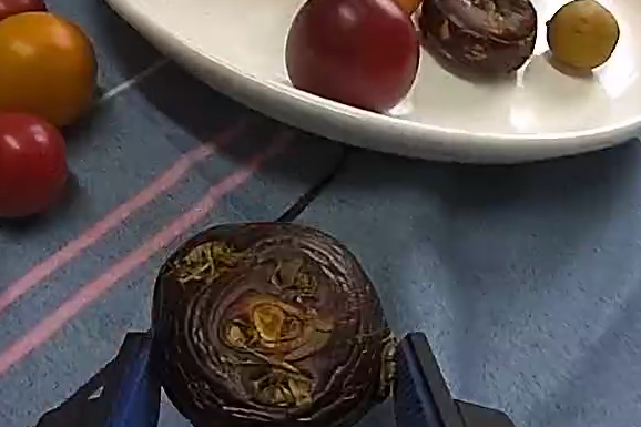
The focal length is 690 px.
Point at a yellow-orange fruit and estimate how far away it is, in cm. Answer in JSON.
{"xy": [27, 67], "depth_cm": 17.6}
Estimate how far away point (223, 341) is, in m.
0.11
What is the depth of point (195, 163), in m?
0.20
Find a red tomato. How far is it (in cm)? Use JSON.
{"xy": [13, 164], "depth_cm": 16.1}
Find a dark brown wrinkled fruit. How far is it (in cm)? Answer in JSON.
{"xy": [275, 334], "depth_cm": 11.1}
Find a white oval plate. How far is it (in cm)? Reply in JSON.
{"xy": [209, 10], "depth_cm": 23.3}
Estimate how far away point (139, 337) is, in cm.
11.6
